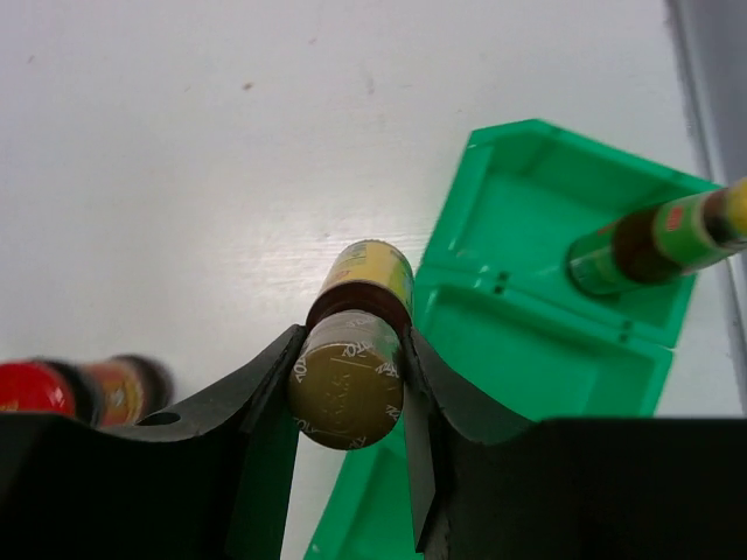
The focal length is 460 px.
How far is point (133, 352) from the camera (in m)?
0.391
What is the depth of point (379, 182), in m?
0.403
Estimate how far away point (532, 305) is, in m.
0.311
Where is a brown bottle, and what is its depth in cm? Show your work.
Position in the image: (665, 242)
Opposite edges: (651, 206), (672, 278)
Apparent size = sqrt((672 - 651)^2 + (278 - 206)^2) = 75 px
Physical size: about 4.5 cm
Depth = focal length * physical size / apparent size = 460 * 4.5 / 75 = 27.6 cm
